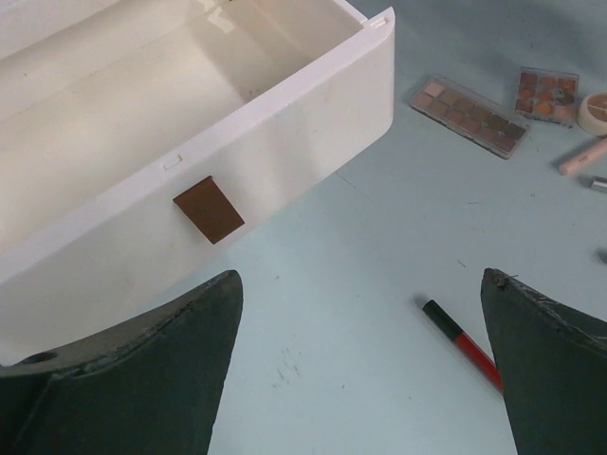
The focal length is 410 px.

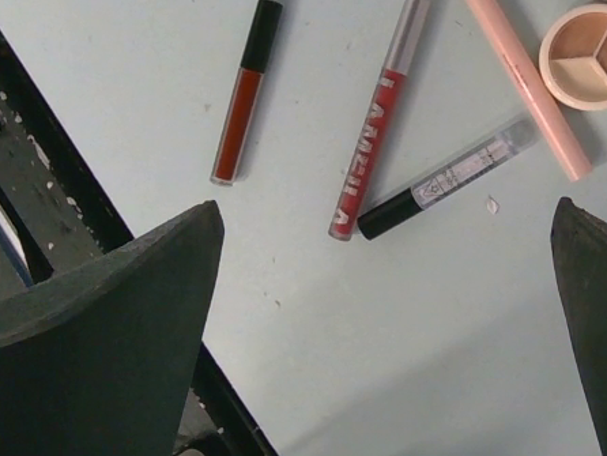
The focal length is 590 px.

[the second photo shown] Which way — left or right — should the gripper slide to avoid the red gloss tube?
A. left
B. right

A

